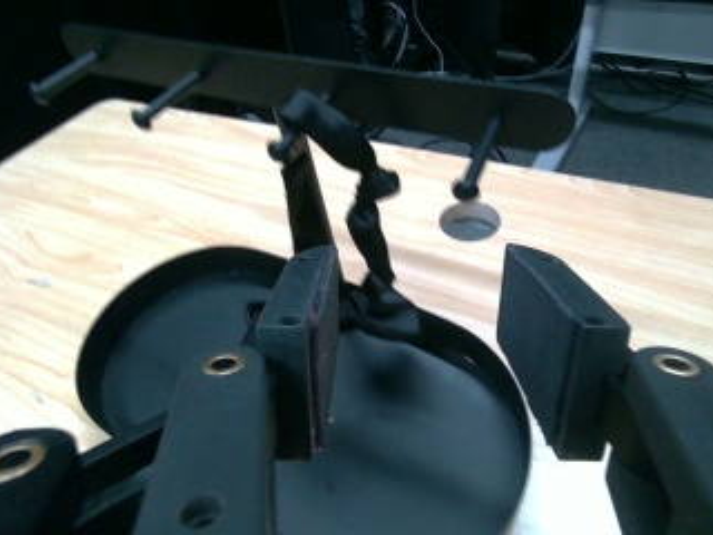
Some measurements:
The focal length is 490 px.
[INFO] the strap located at column 370, row 195 compared to pixel column 471, row 471, nearer: The strap located at column 370, row 195
[INFO] the tray located at column 134, row 360 compared to the bar located at column 377, row 85, nearer: The bar
[INFO] pixel column 373, row 30 compared to pixel column 272, row 103, nearer: Pixel column 272, row 103
